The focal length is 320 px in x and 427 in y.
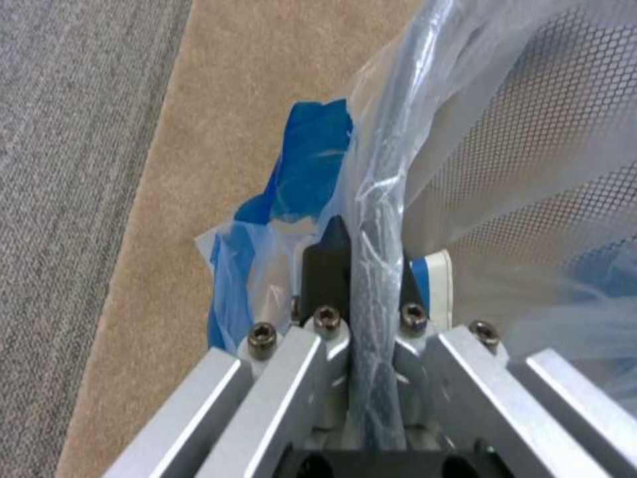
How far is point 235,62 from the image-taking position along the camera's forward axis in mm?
533

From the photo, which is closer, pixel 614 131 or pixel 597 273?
pixel 614 131

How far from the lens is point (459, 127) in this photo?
7.25 inches

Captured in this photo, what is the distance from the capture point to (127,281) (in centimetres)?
38.8

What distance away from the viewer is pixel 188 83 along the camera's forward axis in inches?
19.56

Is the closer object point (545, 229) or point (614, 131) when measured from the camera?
point (614, 131)

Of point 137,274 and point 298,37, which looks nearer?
point 137,274

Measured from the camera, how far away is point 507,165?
0.643 ft

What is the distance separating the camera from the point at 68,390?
0.340m

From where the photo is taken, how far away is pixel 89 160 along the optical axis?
16.73 inches

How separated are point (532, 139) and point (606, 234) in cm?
6.0

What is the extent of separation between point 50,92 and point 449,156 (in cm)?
52.4

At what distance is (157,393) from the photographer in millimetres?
359

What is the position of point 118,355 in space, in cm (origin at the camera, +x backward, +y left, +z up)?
(-36.0, 22.6, -9.8)

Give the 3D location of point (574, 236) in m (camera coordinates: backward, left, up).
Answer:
(-0.197, -0.158, 0.002)

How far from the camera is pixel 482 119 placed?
0.601 feet

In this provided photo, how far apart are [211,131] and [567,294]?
447mm

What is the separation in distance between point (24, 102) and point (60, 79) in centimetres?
4.9

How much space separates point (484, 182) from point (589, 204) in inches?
2.21

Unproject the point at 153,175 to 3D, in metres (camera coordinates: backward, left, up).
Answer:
(-0.437, 0.224, 0.066)

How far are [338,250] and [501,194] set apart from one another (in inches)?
5.63

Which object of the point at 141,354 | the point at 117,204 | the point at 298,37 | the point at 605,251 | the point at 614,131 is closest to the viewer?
the point at 614,131

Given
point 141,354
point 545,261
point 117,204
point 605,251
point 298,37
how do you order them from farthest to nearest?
point 298,37 → point 117,204 → point 141,354 → point 545,261 → point 605,251
